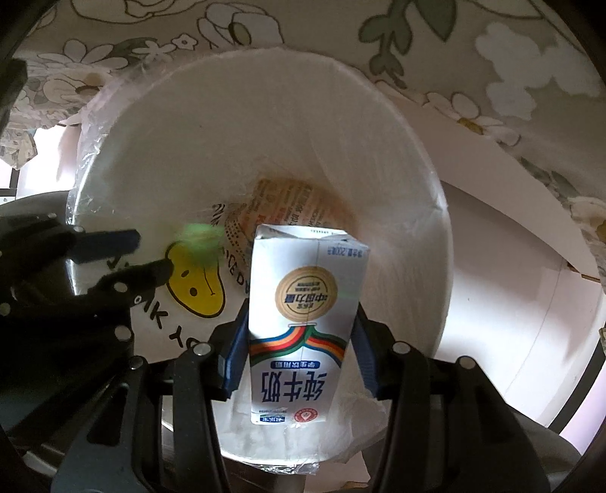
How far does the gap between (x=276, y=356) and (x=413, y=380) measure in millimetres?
59

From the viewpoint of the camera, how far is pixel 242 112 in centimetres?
12.7

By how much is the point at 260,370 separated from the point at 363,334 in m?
0.050

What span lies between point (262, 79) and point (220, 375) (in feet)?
0.444

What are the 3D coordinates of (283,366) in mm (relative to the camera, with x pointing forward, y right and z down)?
(97, -8, 53)

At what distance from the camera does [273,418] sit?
104 millimetres

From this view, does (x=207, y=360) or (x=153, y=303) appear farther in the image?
(x=153, y=303)

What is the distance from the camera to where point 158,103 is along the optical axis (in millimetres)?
94

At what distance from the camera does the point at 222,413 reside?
143 millimetres

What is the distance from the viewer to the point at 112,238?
96 mm

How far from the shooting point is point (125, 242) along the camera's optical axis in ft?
0.357

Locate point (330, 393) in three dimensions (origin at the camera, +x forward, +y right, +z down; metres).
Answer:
(0.104, 0.016, 0.075)

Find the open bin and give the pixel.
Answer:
[436,243]

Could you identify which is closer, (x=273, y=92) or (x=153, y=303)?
(x=273, y=92)

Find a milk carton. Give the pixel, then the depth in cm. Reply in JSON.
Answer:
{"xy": [303, 322], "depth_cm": 9.3}

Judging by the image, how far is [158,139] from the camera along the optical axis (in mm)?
115

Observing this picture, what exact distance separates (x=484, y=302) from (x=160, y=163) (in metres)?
0.427

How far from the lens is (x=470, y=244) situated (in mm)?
261

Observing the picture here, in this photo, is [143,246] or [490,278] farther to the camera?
[490,278]
